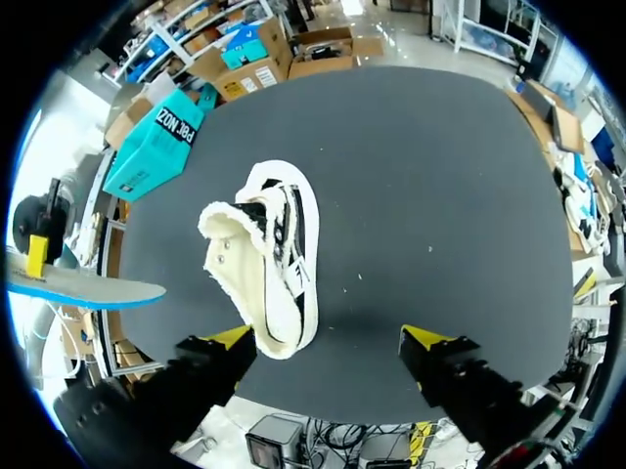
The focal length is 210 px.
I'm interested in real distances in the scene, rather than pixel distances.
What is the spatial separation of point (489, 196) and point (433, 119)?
0.543 ft

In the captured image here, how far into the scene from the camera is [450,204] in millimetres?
241

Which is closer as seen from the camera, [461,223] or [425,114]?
[461,223]

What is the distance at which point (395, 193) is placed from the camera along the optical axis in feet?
0.861

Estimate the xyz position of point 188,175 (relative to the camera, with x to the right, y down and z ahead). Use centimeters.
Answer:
(-32.8, -17.7, 38.4)

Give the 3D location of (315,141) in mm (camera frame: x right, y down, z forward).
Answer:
(-18, -182, 310)

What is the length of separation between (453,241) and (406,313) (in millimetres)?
111

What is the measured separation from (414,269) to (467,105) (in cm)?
36.5

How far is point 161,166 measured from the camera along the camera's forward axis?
13.61 inches

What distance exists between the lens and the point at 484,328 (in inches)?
7.80

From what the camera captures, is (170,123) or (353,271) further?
(170,123)

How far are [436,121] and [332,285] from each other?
32.9 cm

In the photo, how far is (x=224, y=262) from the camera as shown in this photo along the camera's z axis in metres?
0.207

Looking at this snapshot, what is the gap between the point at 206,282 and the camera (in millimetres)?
308

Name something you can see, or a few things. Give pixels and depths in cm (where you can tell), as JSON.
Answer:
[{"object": "shoe", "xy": [266, 256], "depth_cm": 17.3}, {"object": "insole", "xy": [89, 289]}]

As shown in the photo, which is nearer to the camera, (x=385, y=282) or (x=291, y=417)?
(x=385, y=282)

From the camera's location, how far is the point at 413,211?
0.252 metres

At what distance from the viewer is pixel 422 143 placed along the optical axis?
0.268 m
